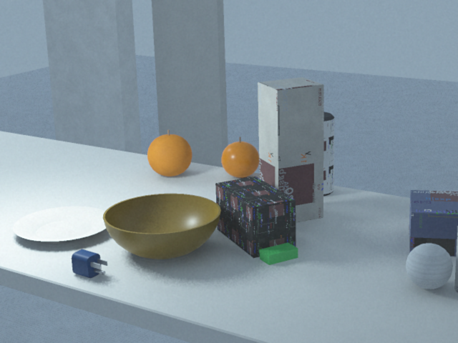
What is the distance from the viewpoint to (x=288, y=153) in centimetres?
124.6

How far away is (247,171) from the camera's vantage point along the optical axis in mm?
1483

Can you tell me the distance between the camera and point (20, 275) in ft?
3.734

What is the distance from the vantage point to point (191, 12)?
375.5 cm

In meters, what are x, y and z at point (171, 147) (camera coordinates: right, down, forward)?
(-0.102, -0.042, 1.488)

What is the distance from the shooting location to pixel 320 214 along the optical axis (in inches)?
51.05

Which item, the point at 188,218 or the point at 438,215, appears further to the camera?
the point at 188,218

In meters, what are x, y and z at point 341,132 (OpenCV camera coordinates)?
(0.604, -0.209, 4.518)

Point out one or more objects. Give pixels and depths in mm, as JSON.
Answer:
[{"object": "block", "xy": [278, 254], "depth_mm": 1137}, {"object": "plate", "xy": [61, 224], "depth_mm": 1295}]

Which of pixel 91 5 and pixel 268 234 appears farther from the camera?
pixel 91 5

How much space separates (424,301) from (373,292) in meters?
0.064

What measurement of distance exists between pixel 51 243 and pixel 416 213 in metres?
0.525

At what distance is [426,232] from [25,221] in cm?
59.7

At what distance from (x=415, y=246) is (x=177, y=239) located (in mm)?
324

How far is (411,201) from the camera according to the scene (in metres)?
1.175

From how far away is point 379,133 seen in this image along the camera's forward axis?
4480 millimetres

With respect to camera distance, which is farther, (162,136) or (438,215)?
(162,136)

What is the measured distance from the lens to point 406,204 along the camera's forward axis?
134.9 centimetres
